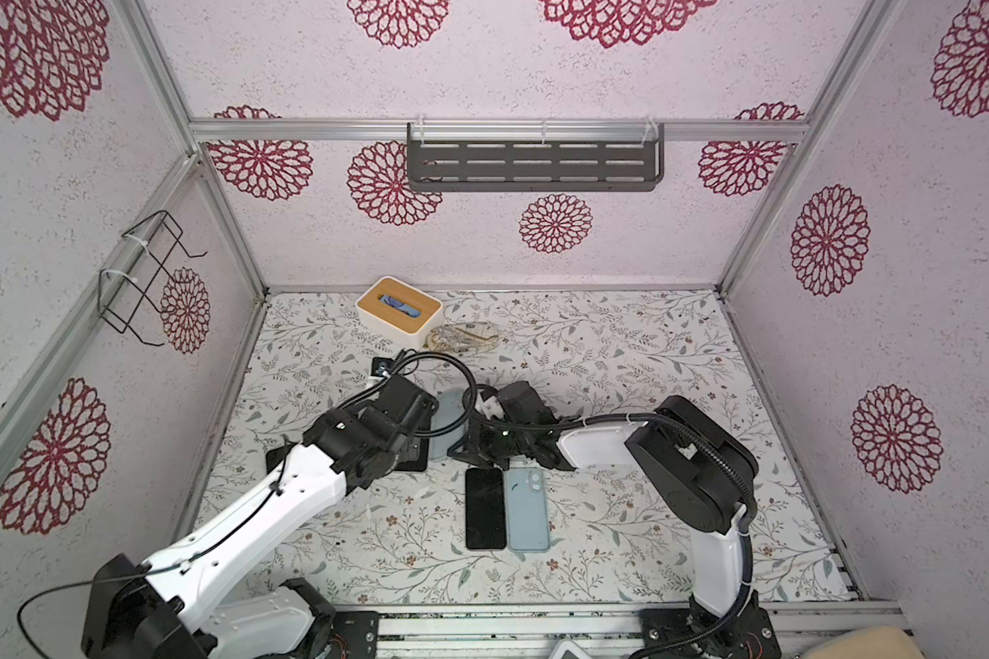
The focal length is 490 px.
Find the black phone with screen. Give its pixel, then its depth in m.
(487, 514), 0.871 m
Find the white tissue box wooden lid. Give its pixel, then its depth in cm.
(391, 309), 112.0 cm
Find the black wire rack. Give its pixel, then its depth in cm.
(121, 295), 73.9 cm
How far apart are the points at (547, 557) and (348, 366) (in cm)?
57.0
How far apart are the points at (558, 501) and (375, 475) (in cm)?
45.1
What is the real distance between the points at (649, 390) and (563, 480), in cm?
28.9
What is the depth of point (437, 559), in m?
0.83
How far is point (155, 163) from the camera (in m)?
0.87
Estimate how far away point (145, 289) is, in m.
0.78
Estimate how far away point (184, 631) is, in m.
0.39
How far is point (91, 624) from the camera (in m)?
0.42
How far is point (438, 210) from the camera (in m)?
1.11
